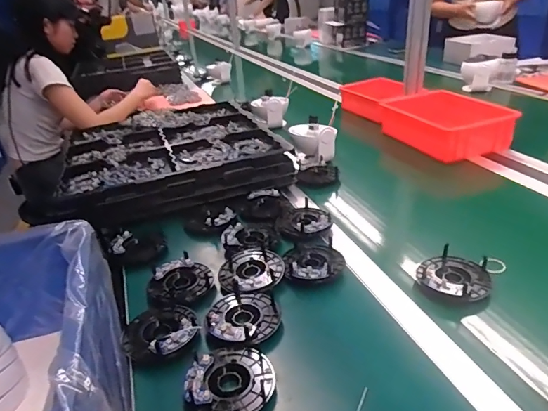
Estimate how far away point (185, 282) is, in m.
0.651
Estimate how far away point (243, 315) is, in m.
0.573
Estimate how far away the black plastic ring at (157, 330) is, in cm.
57.1
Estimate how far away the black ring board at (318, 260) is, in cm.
67.7
